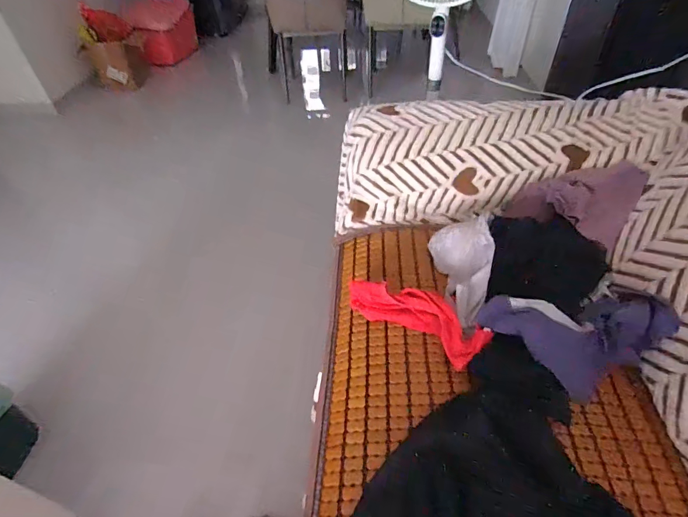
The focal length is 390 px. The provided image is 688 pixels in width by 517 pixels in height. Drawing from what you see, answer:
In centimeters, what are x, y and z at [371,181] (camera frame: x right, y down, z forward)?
(6.6, -18.2, 91.9)

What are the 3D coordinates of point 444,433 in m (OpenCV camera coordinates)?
(0.146, 0.253, 0.562)

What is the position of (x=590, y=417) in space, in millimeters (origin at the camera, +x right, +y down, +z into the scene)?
(373, 240, 588)

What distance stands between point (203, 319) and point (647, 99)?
2006mm

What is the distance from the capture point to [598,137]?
2.813 ft

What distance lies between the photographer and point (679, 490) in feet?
1.73

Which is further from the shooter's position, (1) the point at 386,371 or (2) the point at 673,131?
(2) the point at 673,131

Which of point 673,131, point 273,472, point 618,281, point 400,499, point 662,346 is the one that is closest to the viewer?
point 400,499

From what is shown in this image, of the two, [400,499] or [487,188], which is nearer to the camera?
[400,499]

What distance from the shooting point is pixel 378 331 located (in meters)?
0.70

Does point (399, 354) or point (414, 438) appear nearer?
point (414, 438)

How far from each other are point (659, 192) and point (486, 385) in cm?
51.9

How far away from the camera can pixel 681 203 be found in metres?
0.69

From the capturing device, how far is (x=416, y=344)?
2.230 ft

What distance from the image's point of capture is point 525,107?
93.1 centimetres

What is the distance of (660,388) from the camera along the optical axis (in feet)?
1.99

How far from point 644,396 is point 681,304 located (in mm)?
156

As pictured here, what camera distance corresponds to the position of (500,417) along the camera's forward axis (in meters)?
0.57

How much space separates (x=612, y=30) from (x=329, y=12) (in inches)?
61.71

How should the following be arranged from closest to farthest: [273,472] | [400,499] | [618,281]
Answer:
[400,499] < [618,281] < [273,472]

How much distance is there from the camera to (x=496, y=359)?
61.0 cm

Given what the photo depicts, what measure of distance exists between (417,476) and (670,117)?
0.93m

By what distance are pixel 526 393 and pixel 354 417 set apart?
261 mm
